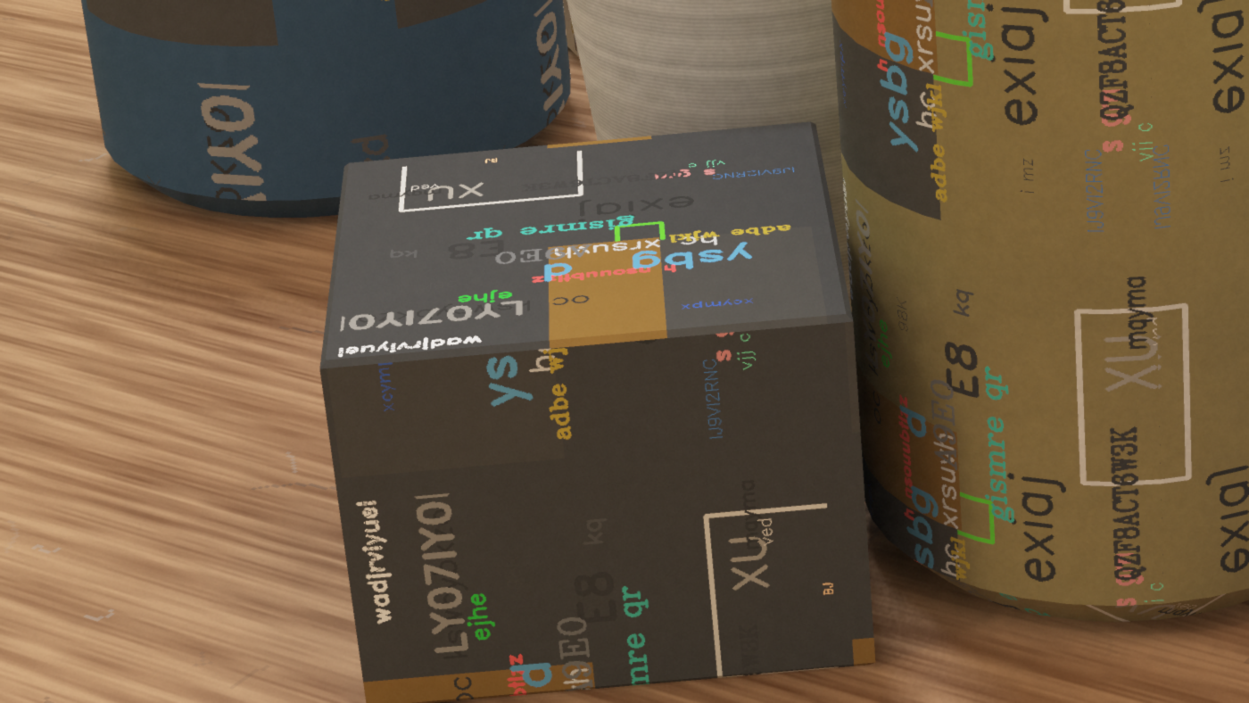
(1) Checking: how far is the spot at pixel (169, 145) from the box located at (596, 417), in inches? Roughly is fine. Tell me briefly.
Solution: Estimated: 7 inches.
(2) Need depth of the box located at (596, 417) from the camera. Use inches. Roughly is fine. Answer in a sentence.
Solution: I'd say 18 inches.
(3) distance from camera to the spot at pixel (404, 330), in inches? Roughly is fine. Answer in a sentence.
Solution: The spot at pixel (404, 330) sits about 18 inches away.
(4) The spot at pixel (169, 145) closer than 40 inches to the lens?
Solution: yes
